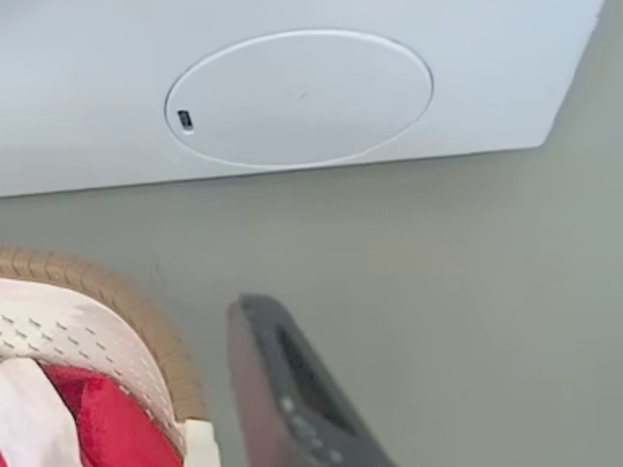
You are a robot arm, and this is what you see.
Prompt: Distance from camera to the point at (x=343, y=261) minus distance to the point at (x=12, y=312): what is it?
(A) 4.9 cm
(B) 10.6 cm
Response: B

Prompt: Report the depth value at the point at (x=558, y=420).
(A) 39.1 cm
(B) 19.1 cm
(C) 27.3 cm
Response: A

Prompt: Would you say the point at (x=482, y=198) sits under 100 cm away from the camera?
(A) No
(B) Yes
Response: B

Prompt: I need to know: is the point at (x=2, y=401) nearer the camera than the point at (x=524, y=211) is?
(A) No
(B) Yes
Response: B

